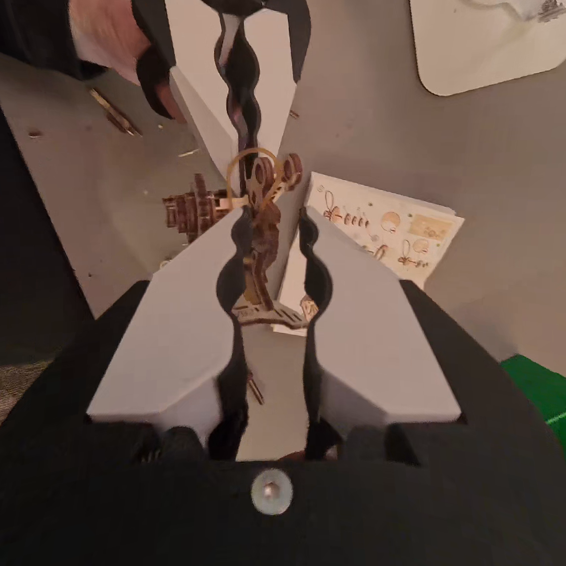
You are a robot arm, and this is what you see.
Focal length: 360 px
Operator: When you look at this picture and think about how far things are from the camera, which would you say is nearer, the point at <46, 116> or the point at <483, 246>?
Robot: The point at <46, 116>
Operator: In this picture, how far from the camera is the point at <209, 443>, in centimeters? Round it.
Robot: 38 centimetres
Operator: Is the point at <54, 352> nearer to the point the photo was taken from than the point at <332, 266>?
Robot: No
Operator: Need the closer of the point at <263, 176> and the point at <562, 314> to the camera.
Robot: The point at <263, 176>
